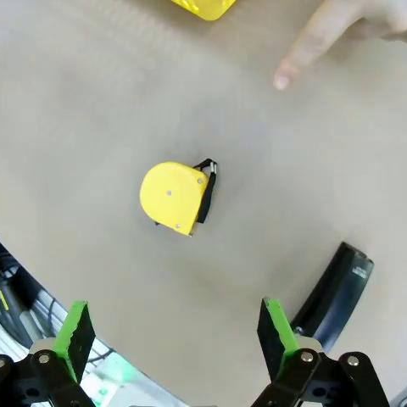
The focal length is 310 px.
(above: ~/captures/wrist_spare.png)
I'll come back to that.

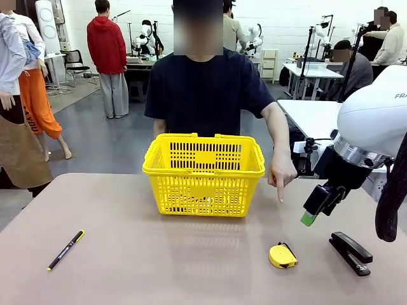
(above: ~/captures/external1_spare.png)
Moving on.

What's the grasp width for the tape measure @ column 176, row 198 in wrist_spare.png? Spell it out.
Sixty-four millimetres.
